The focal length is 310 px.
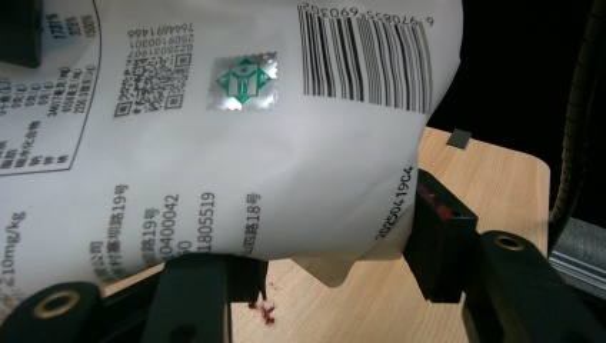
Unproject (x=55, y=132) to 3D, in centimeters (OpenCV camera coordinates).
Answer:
(-5.2, -0.8, 6.5)

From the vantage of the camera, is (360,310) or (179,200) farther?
(360,310)

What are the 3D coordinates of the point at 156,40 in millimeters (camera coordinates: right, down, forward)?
(-33, -30, 70)

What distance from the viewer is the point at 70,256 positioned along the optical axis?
59 mm

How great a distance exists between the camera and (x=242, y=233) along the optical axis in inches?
2.38

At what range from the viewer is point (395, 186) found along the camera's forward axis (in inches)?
2.71

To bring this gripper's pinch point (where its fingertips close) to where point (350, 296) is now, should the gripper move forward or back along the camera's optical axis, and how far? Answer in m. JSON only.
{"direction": "forward", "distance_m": 0.087}

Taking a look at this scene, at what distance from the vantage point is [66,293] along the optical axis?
0.172ft

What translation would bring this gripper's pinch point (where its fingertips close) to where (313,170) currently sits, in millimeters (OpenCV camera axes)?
(-8, -8, -53)

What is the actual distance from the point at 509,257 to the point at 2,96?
11.3 cm

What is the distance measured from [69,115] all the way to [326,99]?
0.180 feet

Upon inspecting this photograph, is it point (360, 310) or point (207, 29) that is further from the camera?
point (360, 310)

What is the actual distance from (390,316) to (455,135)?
268 millimetres

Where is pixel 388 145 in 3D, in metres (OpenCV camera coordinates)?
(0.018, -0.006, 0.066)

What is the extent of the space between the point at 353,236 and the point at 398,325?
145 mm

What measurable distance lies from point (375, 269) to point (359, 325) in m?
0.044

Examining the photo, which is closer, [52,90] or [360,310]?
[52,90]

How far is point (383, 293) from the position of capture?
0.202m

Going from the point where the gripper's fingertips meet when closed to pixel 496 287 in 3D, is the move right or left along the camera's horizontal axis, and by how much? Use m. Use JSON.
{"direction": "right", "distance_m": 0.026}

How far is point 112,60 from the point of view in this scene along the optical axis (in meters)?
0.069

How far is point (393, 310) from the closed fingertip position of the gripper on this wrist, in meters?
0.121

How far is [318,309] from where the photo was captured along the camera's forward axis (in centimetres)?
19.2

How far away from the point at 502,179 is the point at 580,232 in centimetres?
114.9

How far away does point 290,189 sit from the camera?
2.37 inches

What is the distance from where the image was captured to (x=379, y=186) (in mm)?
67
